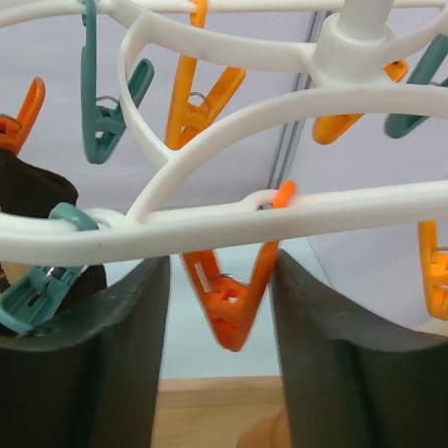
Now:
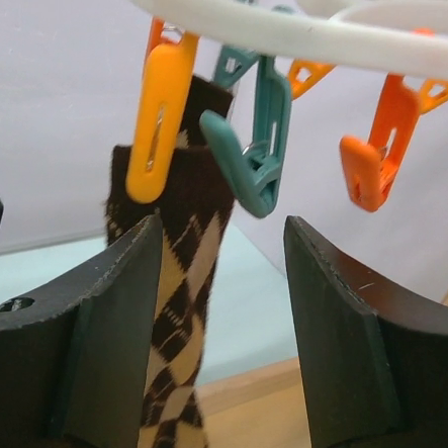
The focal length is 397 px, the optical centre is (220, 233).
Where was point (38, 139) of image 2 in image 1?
[111, 93]
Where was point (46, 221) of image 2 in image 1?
[120, 170]
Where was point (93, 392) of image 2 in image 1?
on the gripper
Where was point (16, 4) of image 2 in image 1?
out of view
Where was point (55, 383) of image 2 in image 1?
on the gripper
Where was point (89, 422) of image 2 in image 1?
on the gripper
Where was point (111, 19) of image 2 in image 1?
out of view
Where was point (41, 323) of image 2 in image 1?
on the gripper
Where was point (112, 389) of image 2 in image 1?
on the gripper
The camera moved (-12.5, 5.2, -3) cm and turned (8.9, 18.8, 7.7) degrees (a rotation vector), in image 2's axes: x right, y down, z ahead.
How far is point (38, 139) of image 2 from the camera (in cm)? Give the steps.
Same point in image 1: (111, 93)
Lens distortion: small
Corrected for the turn = (111, 93) rotated by (-8.9, -18.8, -7.7) degrees = (-58, 169)
Shift in x = -58 - 38 = -96 px
Pixels from centre = -58 - 220 = -278 px
Depth = (focal length * move right - pixels from centre * move ahead) / shift = (397 * (-12.5) - (-278) * (-3)) / (-96) = (-4962.5 - 834) / (-96) = -5796.5 / (-96) = 60.4 cm
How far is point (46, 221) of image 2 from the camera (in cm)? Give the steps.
Same point in image 1: (120, 170)
Lens distortion: small
Corrected for the turn = (120, 170) rotated by (-8.9, -18.8, -7.7) degrees = (-40, 253)
Shift in x = -40 - 46 = -86 px
Pixels from centre = -40 - 220 = -260 px
Depth = (focal length * move right - pixels from centre * move ahead) / shift = (397 * (-12.5) - (-260) * (-3)) / (-86) = (-4962.5 - 780) / (-86) = -5742.5 / (-86) = 66.8 cm
